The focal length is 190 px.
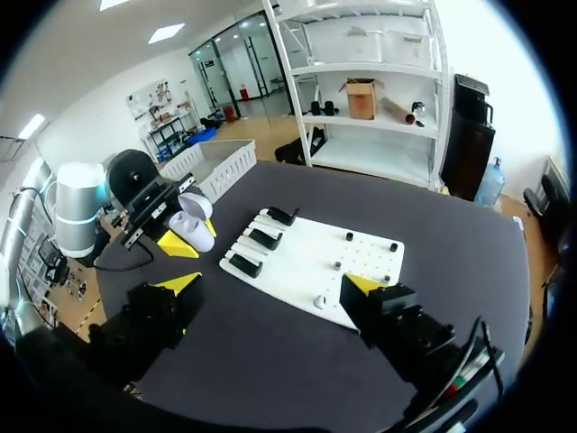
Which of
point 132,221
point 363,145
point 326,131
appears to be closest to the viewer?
point 132,221

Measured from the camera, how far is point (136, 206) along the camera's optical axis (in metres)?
0.201

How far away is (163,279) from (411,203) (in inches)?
21.84

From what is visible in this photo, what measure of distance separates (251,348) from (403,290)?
0.240 metres

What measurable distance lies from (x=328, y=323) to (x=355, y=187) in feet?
0.980

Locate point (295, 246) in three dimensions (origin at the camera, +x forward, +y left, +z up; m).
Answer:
(0.327, -0.032, -0.063)

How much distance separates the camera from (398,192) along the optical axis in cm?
35.9

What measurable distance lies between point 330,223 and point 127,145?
174.33 inches

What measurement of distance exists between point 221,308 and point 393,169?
1.549 metres

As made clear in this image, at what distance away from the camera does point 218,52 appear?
3194 millimetres

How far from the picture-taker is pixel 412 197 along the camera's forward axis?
1.109 feet

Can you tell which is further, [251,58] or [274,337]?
[251,58]

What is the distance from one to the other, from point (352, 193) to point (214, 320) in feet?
1.213

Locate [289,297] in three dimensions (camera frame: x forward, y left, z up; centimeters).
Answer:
(26.3, -1.9, -12.9)

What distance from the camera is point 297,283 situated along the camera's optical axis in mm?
276

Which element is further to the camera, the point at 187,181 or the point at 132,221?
the point at 187,181

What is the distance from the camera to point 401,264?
0.249 meters

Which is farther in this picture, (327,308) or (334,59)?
(334,59)

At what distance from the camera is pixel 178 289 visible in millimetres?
77

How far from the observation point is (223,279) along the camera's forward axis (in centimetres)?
31.9

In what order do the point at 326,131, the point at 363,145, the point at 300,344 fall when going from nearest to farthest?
1. the point at 300,344
2. the point at 363,145
3. the point at 326,131

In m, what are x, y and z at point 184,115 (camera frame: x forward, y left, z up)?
(3.896, 2.287, 2.361)

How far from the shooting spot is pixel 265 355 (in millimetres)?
207
